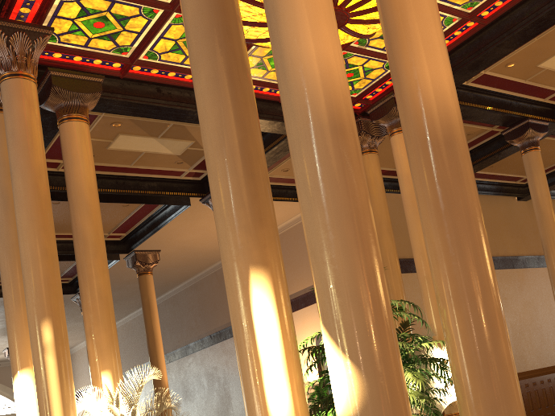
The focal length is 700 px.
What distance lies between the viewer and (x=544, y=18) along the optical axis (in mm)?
9508

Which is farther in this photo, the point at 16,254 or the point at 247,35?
the point at 247,35

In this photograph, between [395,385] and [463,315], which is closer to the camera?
[395,385]

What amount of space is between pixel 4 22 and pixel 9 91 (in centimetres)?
69

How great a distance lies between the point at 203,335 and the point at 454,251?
62.5 feet

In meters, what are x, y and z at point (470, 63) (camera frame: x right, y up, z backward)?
(2.82, 2.13, -10.43)

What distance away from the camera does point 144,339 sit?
84.7ft

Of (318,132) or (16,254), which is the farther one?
(16,254)

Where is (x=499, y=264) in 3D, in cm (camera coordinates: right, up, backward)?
(569, -140, -1732)

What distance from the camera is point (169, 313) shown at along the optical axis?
24130mm

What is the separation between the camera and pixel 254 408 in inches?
147

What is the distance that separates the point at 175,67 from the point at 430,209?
265 inches

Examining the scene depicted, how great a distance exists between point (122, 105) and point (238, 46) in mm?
6026

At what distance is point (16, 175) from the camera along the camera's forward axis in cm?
766

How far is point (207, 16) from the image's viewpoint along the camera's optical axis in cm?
438

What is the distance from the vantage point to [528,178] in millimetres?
12909

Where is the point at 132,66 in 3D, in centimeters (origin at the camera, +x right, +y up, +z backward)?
(-186, 179, -973)

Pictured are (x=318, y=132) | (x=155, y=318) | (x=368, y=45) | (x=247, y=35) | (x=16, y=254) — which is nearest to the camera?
(x=318, y=132)

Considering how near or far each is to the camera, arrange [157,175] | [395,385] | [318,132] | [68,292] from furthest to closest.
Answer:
[68,292], [157,175], [318,132], [395,385]

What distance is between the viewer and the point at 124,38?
913 cm

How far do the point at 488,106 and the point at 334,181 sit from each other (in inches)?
382

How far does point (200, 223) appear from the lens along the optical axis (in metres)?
17.3

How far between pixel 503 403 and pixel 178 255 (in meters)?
16.8
